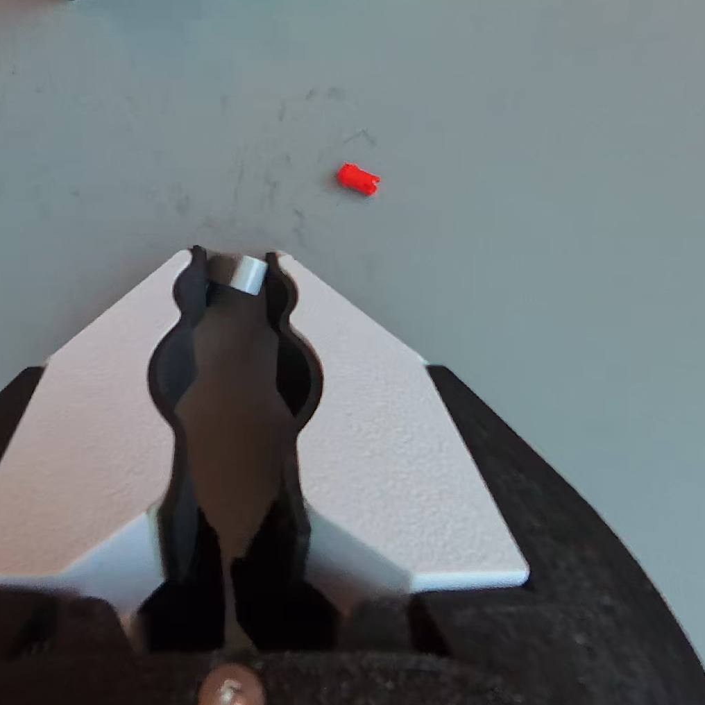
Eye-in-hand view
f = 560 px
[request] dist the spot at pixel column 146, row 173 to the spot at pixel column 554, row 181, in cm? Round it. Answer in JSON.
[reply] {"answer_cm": 12}
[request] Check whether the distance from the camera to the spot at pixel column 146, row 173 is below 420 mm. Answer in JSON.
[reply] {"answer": true}
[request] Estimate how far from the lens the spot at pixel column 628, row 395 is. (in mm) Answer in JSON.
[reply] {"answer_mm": 127}
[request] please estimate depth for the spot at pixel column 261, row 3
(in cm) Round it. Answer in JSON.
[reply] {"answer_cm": 16}
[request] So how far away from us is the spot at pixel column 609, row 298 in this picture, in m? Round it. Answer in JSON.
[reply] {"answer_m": 0.13}
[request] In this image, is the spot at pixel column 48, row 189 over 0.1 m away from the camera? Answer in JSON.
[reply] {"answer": true}
